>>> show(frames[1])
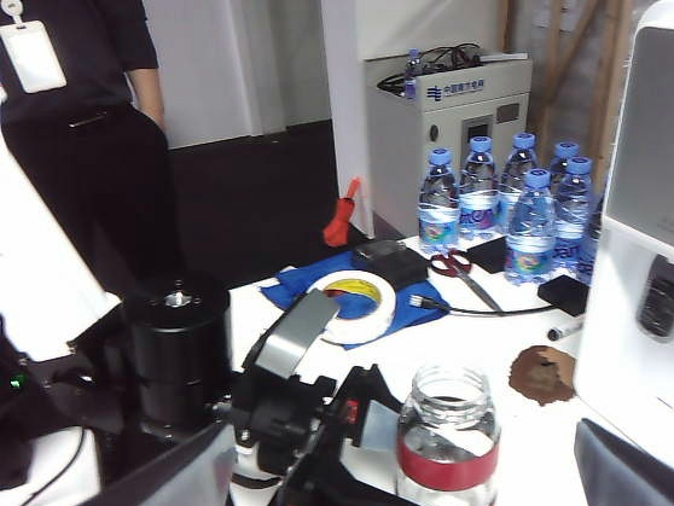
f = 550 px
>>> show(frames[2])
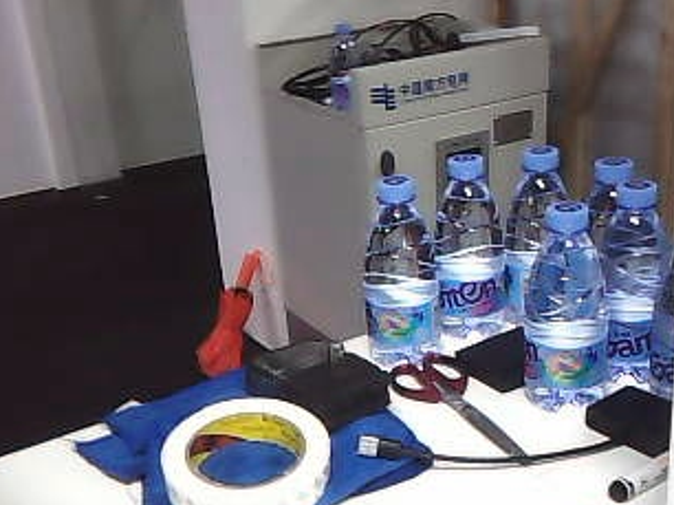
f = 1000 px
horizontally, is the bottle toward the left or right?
Right

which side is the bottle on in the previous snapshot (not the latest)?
Right

